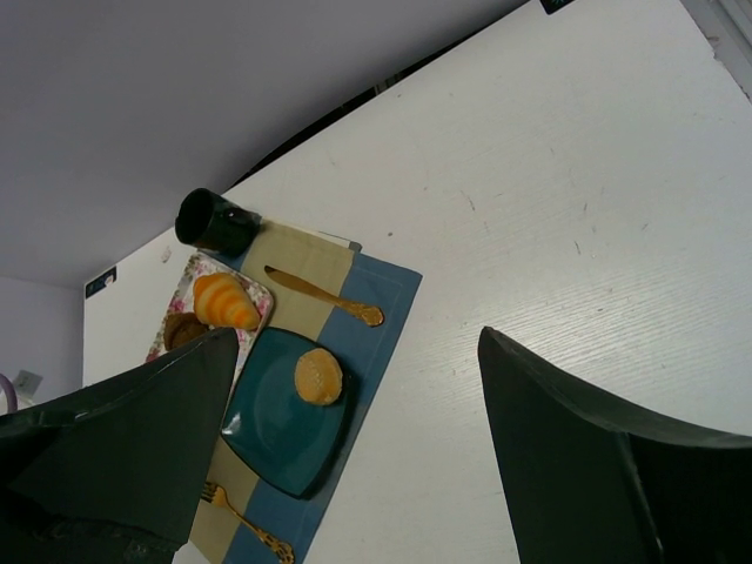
Query: Splitting the image down the middle and listing items per half, on which half's list, right or left, does the orange croissant appear?
A. left
B. right
Result: A.
Query: In a selfie-style mirrored version of this photo, is the orange croissant on the left side?
A. yes
B. no
Result: B.
Query: Trimming one side off the image so that the dark mug stays in, which side goes, the left or right?
A. right
B. left
Result: A.
Query: After a quarter turn to the right, which edge would the dark mug be closer to, the bottom or top?
A. bottom
B. top
Result: B.
